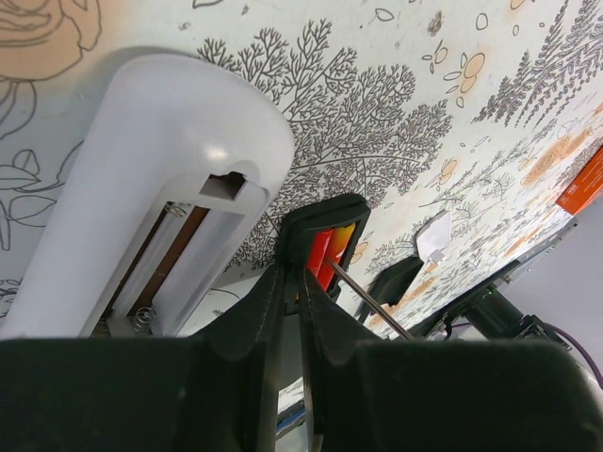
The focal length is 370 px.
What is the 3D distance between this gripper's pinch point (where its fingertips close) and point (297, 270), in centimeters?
0.4

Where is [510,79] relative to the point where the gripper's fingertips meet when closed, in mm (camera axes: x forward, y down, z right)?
(11, -84, 96)

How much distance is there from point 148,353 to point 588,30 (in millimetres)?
231

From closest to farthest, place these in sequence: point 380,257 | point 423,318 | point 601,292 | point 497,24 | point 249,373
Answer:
point 249,373 → point 497,24 → point 380,257 → point 423,318 → point 601,292

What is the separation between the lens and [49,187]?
7.7cm

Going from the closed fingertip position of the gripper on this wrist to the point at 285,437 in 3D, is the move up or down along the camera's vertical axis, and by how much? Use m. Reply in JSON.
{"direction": "down", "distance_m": 0.236}

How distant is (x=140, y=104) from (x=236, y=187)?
27mm

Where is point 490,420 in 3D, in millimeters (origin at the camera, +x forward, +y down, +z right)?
(29, 15, 16)

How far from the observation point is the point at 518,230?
1.355ft

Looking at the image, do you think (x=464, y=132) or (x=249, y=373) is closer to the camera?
(x=249, y=373)

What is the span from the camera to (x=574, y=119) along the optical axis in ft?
0.825

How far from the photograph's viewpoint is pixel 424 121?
0.144 meters

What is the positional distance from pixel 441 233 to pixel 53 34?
0.235 metres

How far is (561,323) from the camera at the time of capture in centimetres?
74.6

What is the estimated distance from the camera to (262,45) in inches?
3.27

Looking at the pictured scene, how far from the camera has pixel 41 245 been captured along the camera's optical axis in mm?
78

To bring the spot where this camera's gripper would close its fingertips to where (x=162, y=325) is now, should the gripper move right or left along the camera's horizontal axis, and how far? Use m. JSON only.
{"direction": "left", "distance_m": 0.036}

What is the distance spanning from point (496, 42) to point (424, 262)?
0.485 ft

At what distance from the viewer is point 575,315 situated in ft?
2.370

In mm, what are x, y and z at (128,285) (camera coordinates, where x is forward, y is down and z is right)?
(94, 14, -42)

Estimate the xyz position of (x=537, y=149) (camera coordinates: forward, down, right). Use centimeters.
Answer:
(25.1, -5.5, 16.7)

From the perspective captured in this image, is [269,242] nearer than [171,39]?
No

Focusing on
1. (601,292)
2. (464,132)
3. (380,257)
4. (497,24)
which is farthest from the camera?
(601,292)

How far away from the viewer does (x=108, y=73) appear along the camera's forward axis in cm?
6.9

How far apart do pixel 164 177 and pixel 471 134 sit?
15.8 centimetres

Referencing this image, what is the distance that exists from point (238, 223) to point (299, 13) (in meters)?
0.050

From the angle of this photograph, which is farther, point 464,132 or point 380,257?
point 380,257
